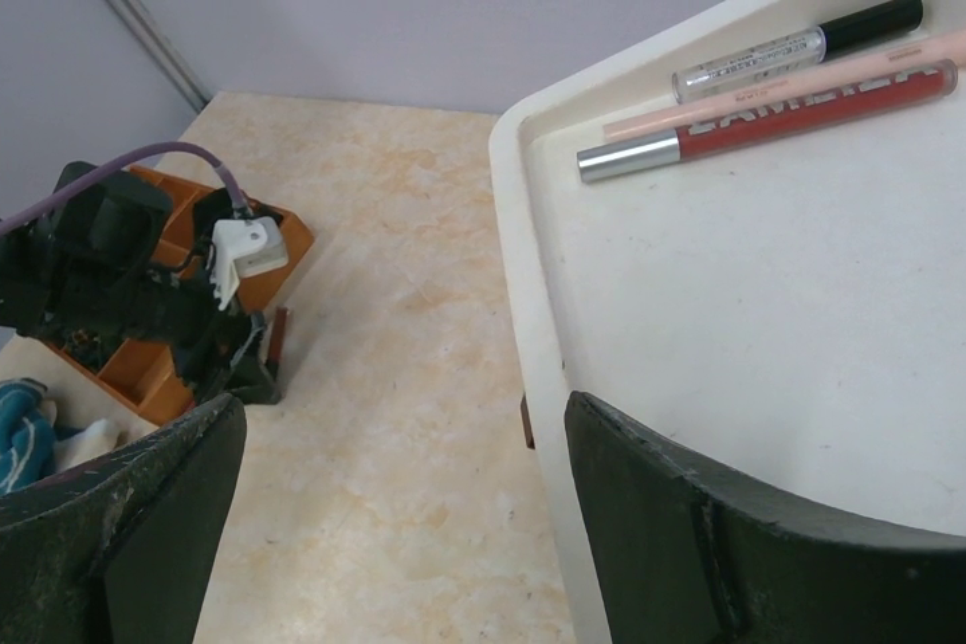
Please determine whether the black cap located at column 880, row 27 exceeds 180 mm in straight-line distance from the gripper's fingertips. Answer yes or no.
Yes.
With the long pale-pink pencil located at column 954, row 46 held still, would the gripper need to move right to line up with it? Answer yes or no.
Yes.
